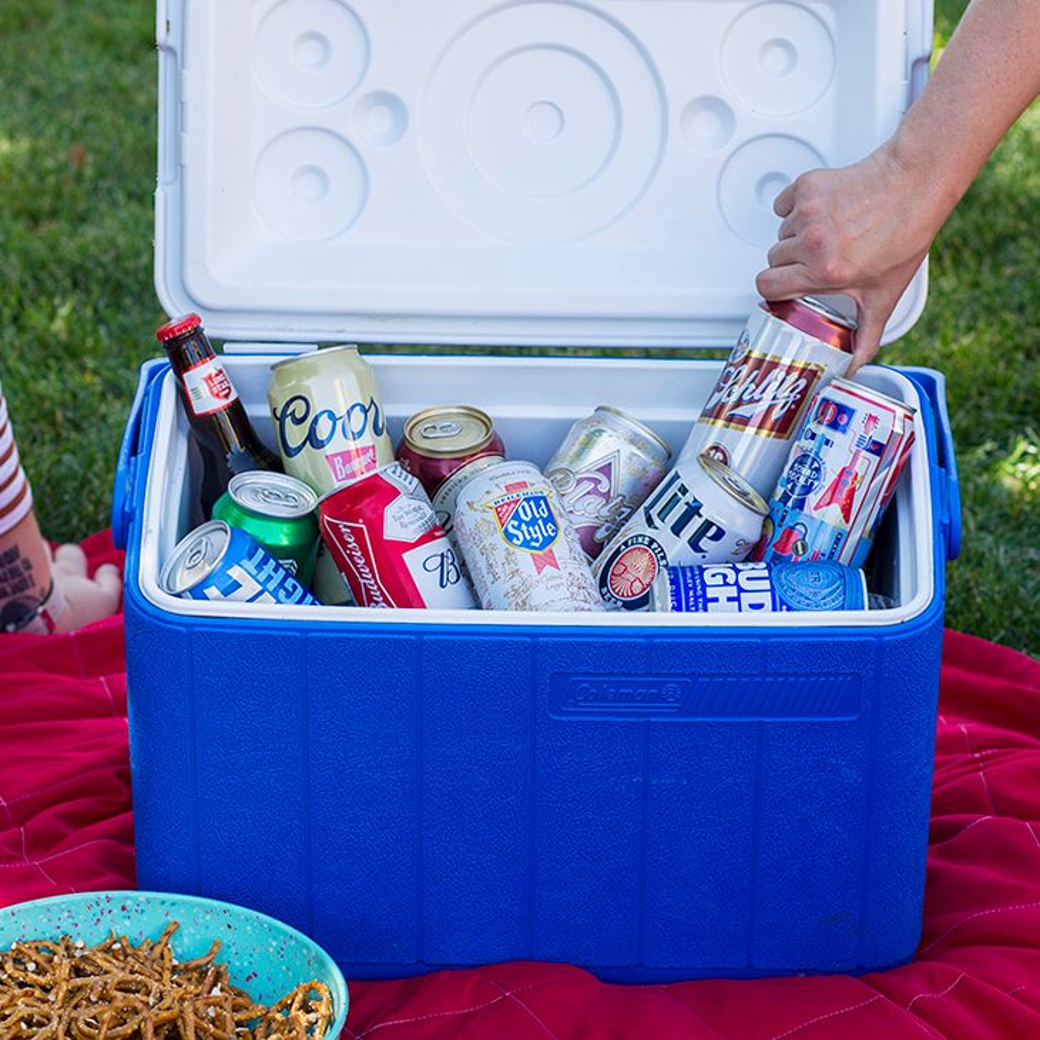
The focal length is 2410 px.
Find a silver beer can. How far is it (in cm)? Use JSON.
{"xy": [681, 530], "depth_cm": 141.2}
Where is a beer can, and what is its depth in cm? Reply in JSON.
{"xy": [760, 589], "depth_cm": 135.2}
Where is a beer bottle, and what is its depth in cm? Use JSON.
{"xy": [212, 409], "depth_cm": 148.4}
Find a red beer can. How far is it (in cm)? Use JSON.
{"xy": [392, 543], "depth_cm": 136.8}
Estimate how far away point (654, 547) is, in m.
1.416
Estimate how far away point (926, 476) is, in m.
1.423
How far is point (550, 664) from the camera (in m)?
1.294
